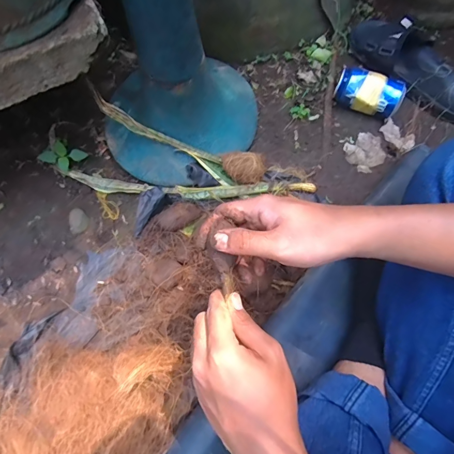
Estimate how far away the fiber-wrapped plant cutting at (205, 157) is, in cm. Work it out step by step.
Endpoints: (85, 80), (317, 188)
Physical size ≈ 43.2 cm
Size in pixels = √((317 - 85)² + (188 - 80)²) = 256 px
Focal length ≈ 340 px
Depth = focal length × physical size / size in pixels = 340 × 43.2 / 256 = 57.4 cm
